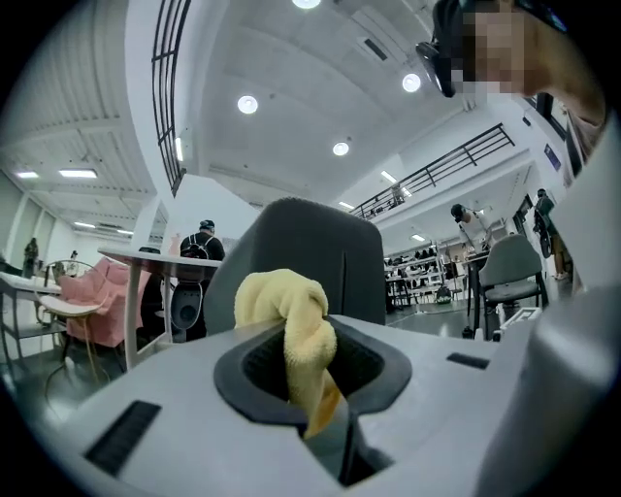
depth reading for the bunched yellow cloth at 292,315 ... 0.10 m.
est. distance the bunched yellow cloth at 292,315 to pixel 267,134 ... 6.28 m.
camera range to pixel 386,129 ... 4.13 m.
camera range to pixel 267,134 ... 4.53 m.
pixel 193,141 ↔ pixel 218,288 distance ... 5.72 m.
